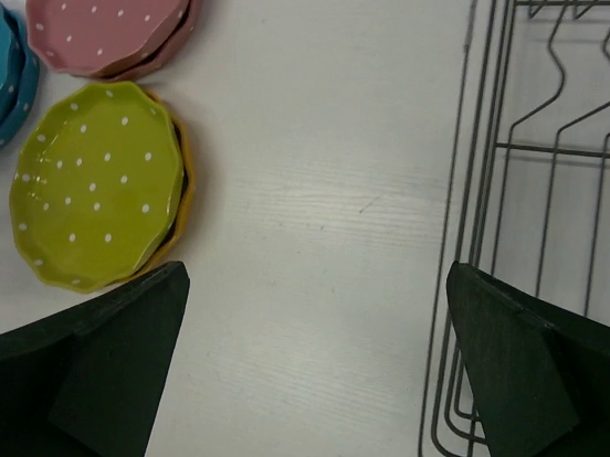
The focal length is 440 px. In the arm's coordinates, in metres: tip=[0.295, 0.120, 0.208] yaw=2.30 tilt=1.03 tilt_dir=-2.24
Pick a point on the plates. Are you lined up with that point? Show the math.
Plates: pixel (97, 179)
Going straight down, the gripper lands at: (392, 274)
Offset right in the image ≈ -0.265 m
Offset up in the image ≈ 0.089 m
Image right, in the arm's axes = (cos(yaw), sin(yaw)) = (cos(2.30), sin(2.30)) = (-0.666, 0.746)
Image up, in the arm's axes = (-sin(yaw), cos(yaw)) = (-0.746, -0.666)
Move = offset right × image right + offset up × image up = -0.265 × (-0.666, 0.746) + 0.089 × (-0.746, -0.666) = (0.110, -0.257) m
New position = tip + move = (0.295, 0.120) + (0.110, -0.257) = (0.405, -0.137) m
Length of the move = √(0.110² + (-0.257)²) = 0.280 m
Lined up (within 0.02 m)? 0.280 ≥ 0.02, so no
